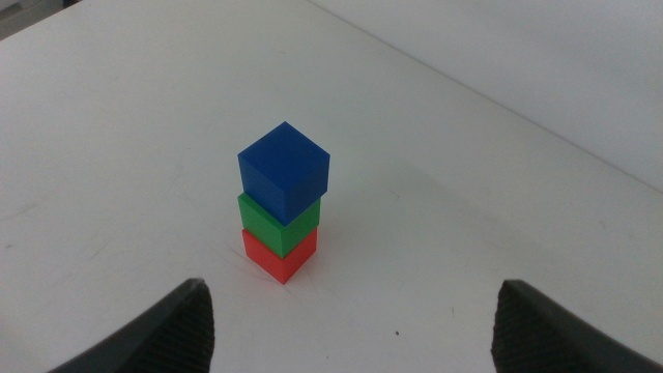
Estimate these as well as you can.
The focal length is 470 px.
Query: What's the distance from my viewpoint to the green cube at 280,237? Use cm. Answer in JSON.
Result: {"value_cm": 38}
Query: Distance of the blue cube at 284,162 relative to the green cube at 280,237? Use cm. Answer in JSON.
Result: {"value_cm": 7}
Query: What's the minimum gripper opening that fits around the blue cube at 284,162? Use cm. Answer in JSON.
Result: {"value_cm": 7}
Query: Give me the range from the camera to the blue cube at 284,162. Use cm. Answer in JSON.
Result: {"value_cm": 35}
